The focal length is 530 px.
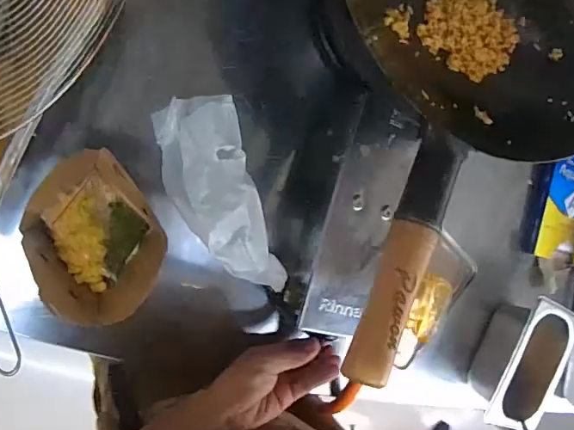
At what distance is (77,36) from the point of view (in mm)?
327

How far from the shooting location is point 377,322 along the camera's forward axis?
0.372 m

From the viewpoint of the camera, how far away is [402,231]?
1.261 feet

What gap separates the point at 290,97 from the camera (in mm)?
626

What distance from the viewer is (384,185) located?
0.521 meters

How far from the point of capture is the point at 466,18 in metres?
0.463

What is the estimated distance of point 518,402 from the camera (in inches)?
24.90

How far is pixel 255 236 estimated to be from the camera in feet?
1.746
